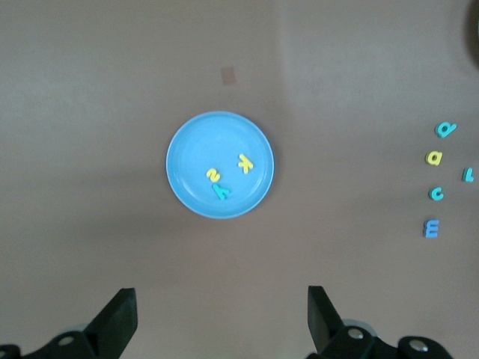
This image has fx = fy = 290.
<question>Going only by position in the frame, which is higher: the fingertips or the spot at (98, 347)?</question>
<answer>The fingertips.</answer>
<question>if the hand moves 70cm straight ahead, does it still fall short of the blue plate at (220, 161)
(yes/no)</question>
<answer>No.</answer>
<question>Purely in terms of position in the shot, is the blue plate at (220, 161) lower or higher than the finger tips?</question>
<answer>Higher.</answer>
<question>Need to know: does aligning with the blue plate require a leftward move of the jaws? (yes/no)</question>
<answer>Yes.</answer>
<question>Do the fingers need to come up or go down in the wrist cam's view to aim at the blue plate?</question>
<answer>Up.</answer>
